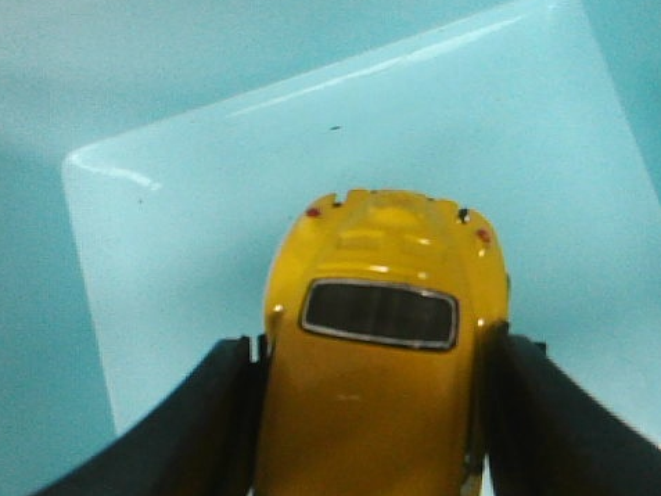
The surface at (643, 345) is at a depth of 9.2 inches.
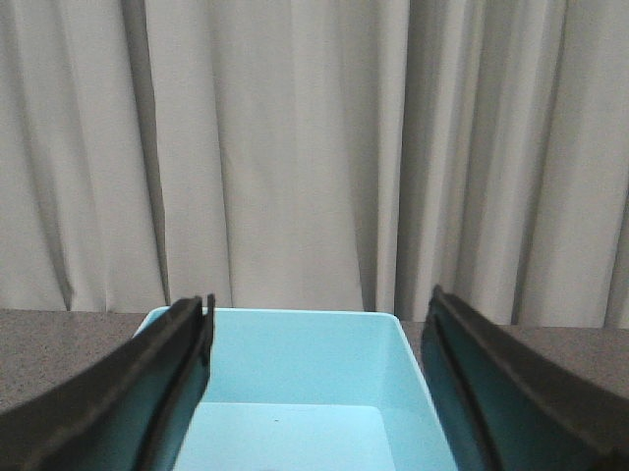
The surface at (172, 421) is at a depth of 3.6 inches.
